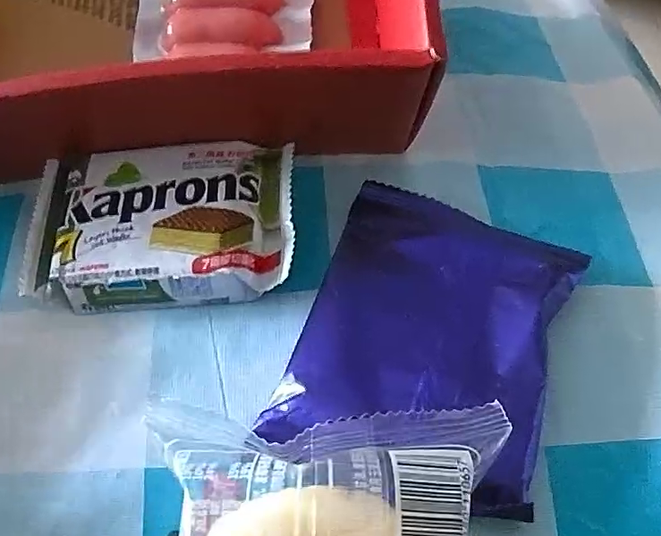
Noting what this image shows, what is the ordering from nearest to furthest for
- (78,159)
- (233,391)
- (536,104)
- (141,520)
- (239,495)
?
(239,495) → (141,520) → (233,391) → (78,159) → (536,104)

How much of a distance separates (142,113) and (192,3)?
0.072 metres

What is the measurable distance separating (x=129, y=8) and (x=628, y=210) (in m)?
0.213

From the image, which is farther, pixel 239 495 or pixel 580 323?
pixel 580 323

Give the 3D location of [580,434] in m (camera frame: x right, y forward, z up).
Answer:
(0.074, 0.182, -0.047)

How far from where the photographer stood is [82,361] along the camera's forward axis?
0.629 ft

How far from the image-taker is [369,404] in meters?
0.171

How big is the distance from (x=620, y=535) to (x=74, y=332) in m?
0.174

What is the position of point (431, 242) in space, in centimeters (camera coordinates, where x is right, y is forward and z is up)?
(3.1, 20.2, 0.8)

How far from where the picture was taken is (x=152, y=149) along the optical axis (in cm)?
22.3

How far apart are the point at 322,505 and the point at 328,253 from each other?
0.114 meters

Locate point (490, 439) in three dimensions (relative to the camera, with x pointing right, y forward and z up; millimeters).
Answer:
(32, 128, -34)

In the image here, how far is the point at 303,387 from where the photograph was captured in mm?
179

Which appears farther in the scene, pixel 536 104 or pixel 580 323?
pixel 536 104

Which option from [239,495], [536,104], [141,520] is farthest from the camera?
[536,104]

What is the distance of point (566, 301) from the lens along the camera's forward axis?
20.9cm

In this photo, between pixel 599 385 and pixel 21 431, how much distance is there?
0.576ft

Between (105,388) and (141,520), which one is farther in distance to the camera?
(105,388)

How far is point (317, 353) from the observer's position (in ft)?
0.602

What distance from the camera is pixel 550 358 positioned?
0.197 metres

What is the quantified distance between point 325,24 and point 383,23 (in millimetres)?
25

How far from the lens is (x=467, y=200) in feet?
0.764

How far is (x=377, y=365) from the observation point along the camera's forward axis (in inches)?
6.96
